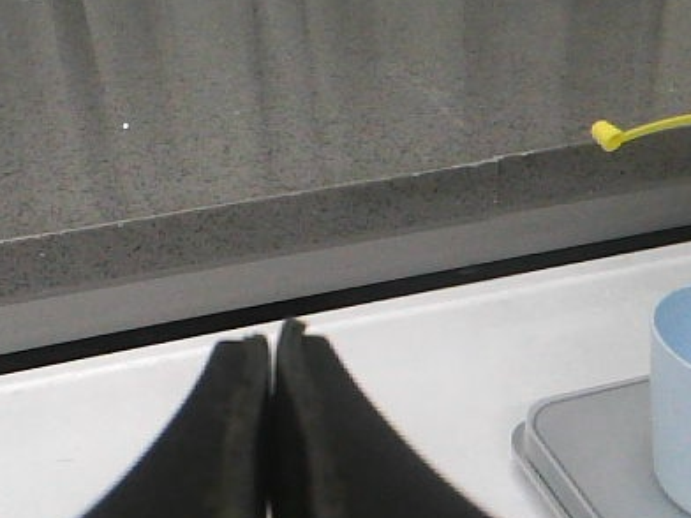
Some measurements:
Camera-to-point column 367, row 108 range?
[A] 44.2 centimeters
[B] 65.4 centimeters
[B] 65.4 centimeters
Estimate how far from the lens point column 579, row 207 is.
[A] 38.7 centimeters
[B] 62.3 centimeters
[B] 62.3 centimeters
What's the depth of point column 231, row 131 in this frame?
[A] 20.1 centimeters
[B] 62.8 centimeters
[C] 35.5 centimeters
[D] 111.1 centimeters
[B] 62.8 centimeters
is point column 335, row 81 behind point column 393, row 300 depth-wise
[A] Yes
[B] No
[A] Yes
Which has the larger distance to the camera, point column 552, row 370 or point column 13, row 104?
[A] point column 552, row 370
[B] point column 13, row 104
[B] point column 13, row 104
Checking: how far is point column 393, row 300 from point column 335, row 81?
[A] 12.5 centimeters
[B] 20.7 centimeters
[B] 20.7 centimeters
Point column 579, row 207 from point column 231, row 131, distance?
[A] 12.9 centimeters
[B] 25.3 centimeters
[B] 25.3 centimeters
